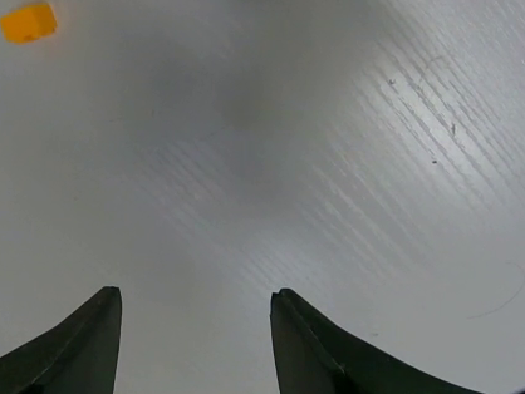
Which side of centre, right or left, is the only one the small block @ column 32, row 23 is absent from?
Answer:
right
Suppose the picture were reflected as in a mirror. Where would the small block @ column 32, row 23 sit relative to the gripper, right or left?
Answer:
right
